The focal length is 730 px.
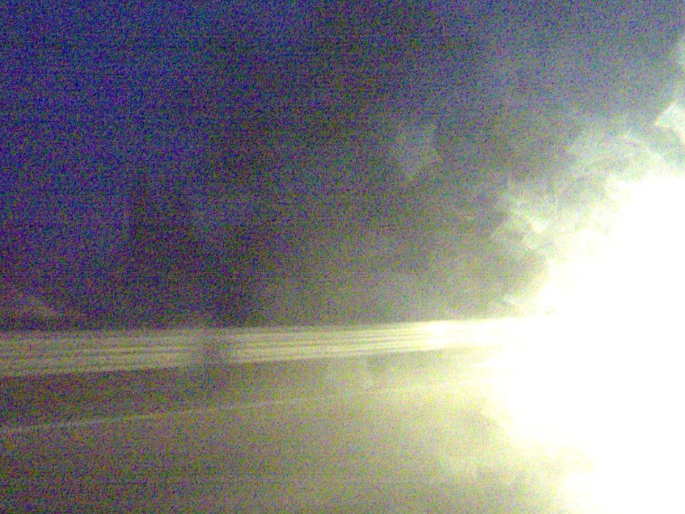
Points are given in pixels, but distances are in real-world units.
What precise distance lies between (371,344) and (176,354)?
571cm

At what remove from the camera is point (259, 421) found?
935 cm

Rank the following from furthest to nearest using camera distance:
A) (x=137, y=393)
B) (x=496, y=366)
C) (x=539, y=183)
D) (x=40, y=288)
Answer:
(x=40, y=288) → (x=539, y=183) → (x=496, y=366) → (x=137, y=393)

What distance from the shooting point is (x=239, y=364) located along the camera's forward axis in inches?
605

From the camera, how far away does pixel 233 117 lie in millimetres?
1548

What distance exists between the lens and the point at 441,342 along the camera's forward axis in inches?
795

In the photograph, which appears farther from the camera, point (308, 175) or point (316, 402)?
point (308, 175)

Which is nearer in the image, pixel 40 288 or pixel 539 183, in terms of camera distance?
pixel 539 183

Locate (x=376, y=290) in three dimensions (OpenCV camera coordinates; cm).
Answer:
(106, 104, 2323)

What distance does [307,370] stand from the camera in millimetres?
16458

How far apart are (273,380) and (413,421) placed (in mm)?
6031

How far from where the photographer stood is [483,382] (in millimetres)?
14995

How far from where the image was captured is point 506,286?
2724cm

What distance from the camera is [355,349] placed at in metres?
17.7

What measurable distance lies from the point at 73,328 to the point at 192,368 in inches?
105

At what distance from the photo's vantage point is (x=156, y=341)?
13780mm

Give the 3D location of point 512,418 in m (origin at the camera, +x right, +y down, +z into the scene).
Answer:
(2.29, 2.12, 10.02)

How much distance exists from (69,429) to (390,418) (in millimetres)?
4270

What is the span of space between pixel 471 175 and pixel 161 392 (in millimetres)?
21734

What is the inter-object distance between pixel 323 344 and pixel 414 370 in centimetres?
271

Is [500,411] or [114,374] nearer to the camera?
[500,411]

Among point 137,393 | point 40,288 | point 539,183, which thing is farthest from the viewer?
point 40,288

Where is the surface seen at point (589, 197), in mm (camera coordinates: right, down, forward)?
(10534, -2396, 32848)
